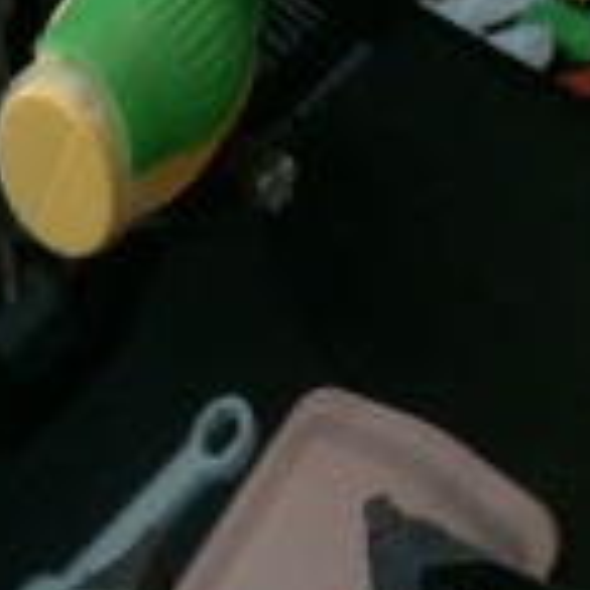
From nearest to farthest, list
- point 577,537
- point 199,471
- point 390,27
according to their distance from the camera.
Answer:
point 577,537
point 199,471
point 390,27

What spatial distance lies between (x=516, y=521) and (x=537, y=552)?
0.014 meters

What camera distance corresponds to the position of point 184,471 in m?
0.408

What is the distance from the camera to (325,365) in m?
0.413

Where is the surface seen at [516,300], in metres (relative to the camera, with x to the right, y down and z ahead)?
(0.104, 0.003, 0.382)

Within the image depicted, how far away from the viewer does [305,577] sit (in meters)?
0.348

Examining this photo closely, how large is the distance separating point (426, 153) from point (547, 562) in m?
0.220

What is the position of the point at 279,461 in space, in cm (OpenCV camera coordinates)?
(-0.8, 6.1, 38.1)

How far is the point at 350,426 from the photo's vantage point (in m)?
0.379

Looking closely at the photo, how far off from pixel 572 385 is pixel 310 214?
0.194m

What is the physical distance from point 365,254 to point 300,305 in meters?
0.042

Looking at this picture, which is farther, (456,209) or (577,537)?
(456,209)

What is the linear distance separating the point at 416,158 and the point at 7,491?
292 millimetres

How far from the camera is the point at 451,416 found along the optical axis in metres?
0.361

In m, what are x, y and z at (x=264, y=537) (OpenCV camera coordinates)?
(-0.015, 0.087, 0.370)

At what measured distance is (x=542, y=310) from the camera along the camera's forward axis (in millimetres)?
371

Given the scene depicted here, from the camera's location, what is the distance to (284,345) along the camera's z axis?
17.16 inches

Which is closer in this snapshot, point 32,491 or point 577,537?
point 577,537

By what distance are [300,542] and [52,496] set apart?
176 millimetres

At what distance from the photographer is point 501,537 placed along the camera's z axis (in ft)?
1.036

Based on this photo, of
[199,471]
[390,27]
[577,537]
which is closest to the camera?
[577,537]

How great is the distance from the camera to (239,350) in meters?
0.450
